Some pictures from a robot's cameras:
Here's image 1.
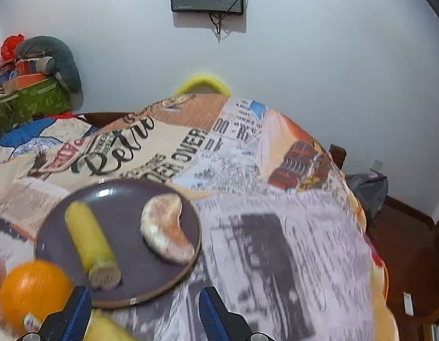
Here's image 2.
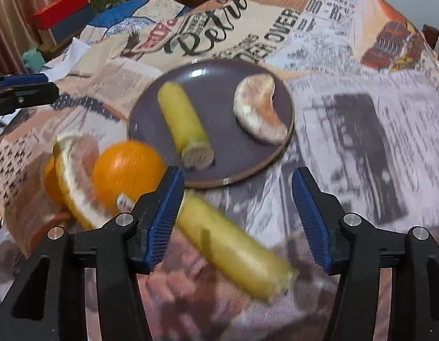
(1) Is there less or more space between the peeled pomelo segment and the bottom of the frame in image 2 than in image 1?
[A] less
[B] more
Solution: [B]
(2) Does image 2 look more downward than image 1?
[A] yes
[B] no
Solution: [A]
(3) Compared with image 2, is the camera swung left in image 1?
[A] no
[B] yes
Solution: [A]
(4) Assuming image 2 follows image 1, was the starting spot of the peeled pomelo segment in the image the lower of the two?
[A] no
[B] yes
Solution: [B]
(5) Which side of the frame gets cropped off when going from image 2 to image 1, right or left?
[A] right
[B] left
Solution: [B]
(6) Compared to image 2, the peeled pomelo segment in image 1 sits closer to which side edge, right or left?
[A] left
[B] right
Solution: [A]
